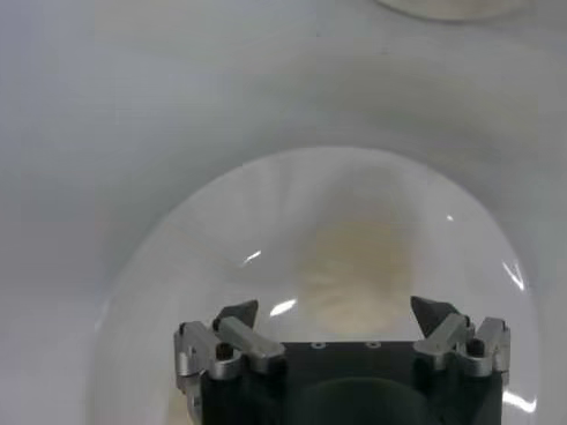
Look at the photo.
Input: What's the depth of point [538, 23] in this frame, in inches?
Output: ~11.4 inches
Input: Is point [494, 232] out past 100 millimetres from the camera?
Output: Yes
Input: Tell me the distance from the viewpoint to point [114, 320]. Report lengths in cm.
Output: ~24.4 centimetres
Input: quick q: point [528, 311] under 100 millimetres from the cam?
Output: No
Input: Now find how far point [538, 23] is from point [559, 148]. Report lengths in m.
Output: ~0.103 metres
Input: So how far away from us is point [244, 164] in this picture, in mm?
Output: ~261 millimetres
